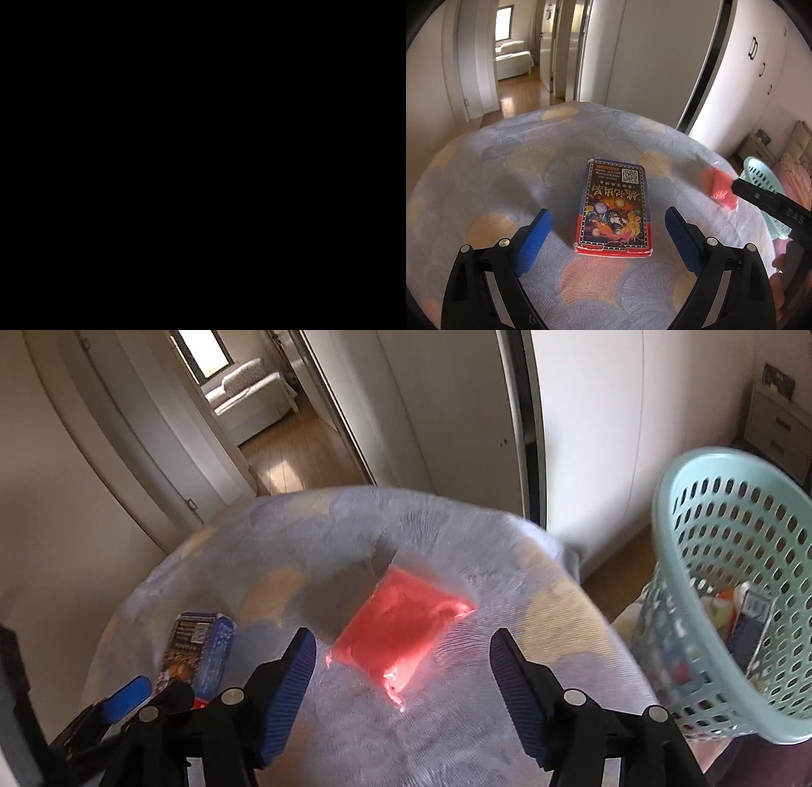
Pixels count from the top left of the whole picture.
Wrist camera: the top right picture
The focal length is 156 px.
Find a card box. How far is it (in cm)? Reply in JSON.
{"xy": [615, 211], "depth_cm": 11.6}
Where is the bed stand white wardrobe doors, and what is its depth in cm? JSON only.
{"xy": [660, 63], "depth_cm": 49.5}
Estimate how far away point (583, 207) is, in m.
0.114
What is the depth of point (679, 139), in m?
0.230
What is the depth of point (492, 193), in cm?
11.9
